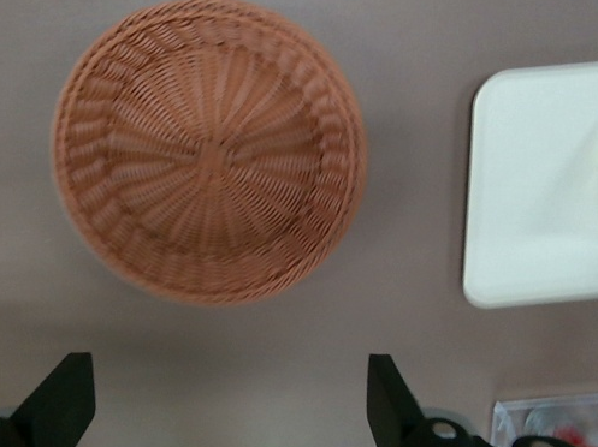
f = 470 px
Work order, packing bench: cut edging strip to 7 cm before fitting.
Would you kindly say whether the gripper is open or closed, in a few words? It is open
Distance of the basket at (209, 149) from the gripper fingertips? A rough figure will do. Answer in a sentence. The basket at (209, 149) sits 34 centimetres from the gripper's fingertips.
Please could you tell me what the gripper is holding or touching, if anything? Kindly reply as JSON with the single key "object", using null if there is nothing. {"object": null}
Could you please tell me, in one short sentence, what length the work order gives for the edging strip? The work order gives a length of 7 cm.
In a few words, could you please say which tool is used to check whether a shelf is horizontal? A spirit level
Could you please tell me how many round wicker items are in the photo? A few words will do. Just one
